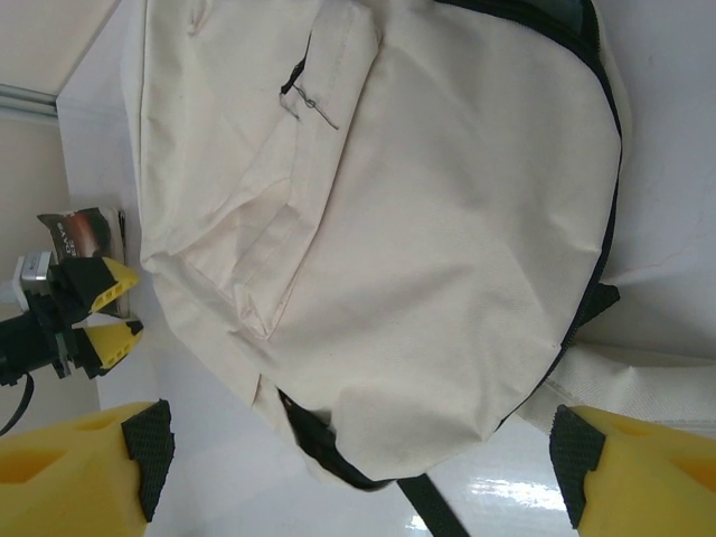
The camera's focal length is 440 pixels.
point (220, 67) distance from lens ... 33.3 centimeters.
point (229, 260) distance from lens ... 36.8 centimeters.
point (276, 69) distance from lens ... 30.6 centimeters.
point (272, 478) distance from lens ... 38.8 centimeters.
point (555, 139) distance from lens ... 18.8 centimeters.
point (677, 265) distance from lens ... 19.4 centimeters.
